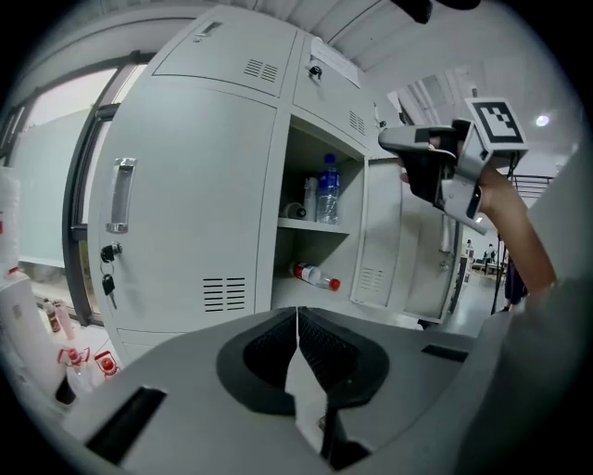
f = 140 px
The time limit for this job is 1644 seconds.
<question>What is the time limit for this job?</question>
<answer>1644 seconds</answer>
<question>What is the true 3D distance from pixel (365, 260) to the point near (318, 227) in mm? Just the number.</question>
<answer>165</answer>
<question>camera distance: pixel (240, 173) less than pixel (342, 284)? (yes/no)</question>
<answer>Yes</answer>
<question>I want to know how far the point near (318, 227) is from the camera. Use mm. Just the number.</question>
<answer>353</answer>
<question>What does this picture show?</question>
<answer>A wide-angle view from a gripper facing a grey metal locker cabinet with an open compartment holding bottles, while a hand holds another gripper device at the right.</answer>
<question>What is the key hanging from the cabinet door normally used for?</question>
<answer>Locking and unlocking the door</answer>
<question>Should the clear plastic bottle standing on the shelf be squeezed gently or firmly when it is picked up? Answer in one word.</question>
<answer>Gently</answer>
